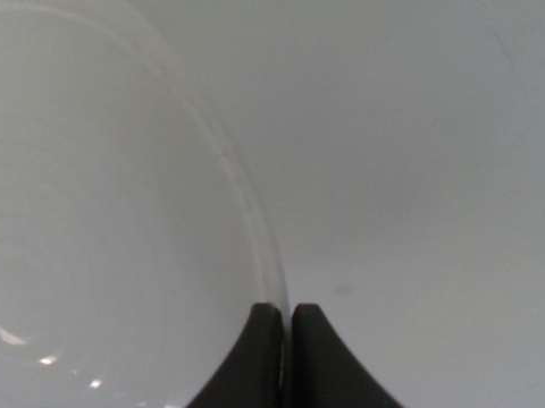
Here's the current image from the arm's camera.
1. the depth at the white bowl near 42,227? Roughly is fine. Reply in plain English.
146 mm, roughly.
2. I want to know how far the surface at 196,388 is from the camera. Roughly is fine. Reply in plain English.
150 mm or so.
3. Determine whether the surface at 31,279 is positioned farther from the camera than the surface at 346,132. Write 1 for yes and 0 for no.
0
